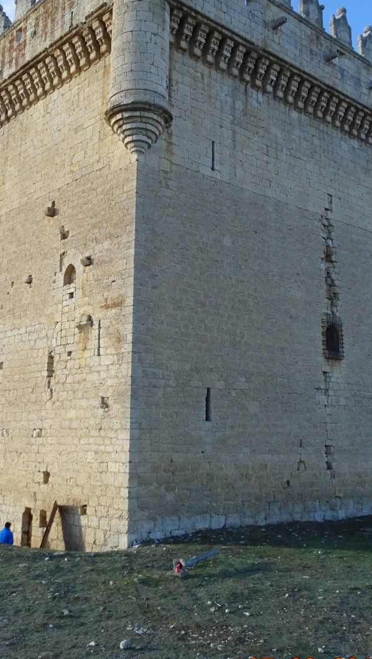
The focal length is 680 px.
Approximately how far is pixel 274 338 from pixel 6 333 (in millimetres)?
5725

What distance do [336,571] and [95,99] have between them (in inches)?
360

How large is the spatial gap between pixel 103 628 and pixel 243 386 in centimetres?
605

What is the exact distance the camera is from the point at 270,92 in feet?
47.4

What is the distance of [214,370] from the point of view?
39.9 ft

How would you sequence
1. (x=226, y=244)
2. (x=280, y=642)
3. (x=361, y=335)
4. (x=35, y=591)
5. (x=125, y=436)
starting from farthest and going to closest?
(x=361, y=335)
(x=226, y=244)
(x=125, y=436)
(x=35, y=591)
(x=280, y=642)

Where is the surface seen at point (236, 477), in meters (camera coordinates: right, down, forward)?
(0.89, 2.59, 12.26)

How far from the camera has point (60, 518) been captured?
471 inches

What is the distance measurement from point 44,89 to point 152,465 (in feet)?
27.7

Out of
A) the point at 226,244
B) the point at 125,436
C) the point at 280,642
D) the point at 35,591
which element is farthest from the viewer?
the point at 226,244

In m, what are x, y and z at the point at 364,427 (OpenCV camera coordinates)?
(3.98, 2.17, 15.51)

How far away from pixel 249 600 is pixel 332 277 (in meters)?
8.66

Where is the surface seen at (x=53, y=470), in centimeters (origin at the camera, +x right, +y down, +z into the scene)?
(-238, 251, 1247)

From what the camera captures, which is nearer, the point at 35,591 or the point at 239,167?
the point at 35,591

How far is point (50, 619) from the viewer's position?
759 centimetres

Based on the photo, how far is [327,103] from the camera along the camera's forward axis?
15.6m

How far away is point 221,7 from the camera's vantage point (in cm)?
1334

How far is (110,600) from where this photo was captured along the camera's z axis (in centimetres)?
817

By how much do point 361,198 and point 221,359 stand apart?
6773mm

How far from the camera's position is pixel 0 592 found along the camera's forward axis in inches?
336

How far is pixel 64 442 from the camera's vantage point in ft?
40.2

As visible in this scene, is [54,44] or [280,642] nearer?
[280,642]

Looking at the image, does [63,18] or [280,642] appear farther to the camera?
[63,18]
